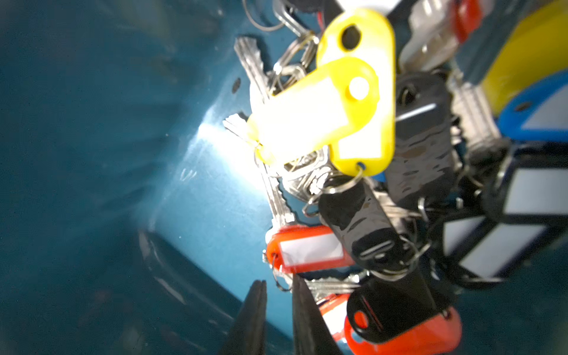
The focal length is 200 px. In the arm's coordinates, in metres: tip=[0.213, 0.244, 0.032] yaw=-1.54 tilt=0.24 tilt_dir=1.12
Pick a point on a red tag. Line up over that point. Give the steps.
Red tag: pixel (307, 248)
Spot straight below the gripper: (285, 272)
Gap right in the image ≈ 0.010 m
Gap up in the image ≈ 0.016 m
Image right, in the arm's axes = (cos(yaw), sin(yaw)) = (cos(-1.54), sin(-1.54)) = (0.031, -1.000)
Image up, in the arm's axes = (-sin(yaw), cos(yaw)) = (1.000, 0.031)
Move = gap right * image right + gap up * image up = 0.010 * (0.031, -1.000) + 0.016 * (1.000, 0.031) = (0.016, -0.010) m
Goal = tip + move = (0.213, 0.244) + (0.016, -0.010) = (0.229, 0.234) m
Length of the move = sqrt(0.016^2 + (-0.010)^2) = 0.019 m
Already lined up (within 0.02 m)? 0.019 < 0.02, so yes
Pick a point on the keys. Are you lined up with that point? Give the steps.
Keys: pixel (304, 181)
Spot straight below the gripper: (285, 272)
Gap right in the image ≈ 0.007 m
Gap up in the image ≈ 0.048 m
Image right, in the arm's axes = (cos(yaw), sin(yaw)) = (cos(-1.54), sin(-1.54)) = (0.031, -1.000)
Image up, in the arm's axes = (-sin(yaw), cos(yaw)) = (1.000, 0.031)
Move = gap right * image right + gap up * image up = 0.007 * (0.031, -1.000) + 0.048 * (1.000, 0.031) = (0.048, -0.006) m
Goal = tip + move = (0.213, 0.244) + (0.048, -0.006) = (0.261, 0.238) m
Length of the move = sqrt(0.048^2 + (-0.006)^2) = 0.048 m
Lined up (within 0.02 m)? 0.048 >= 0.02, so no
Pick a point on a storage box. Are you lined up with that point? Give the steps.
Storage box: pixel (92, 123)
Spot straight below the gripper: (285, 272)
Gap right in the image ≈ -0.047 m
Gap up in the image ≈ 0.074 m
Image right, in the arm's axes = (cos(yaw), sin(yaw)) = (cos(-1.54), sin(-1.54)) = (0.031, -1.000)
Image up, in the arm's axes = (-sin(yaw), cos(yaw)) = (1.000, 0.031)
Move = gap right * image right + gap up * image up = -0.047 * (0.031, -1.000) + 0.074 * (1.000, 0.031) = (0.073, 0.049) m
Goal = tip + move = (0.213, 0.244) + (0.073, 0.049) = (0.286, 0.293) m
Length of the move = sqrt(0.073^2 + 0.049^2) = 0.088 m
Lined up (within 0.02 m)? 0.088 >= 0.02, so no
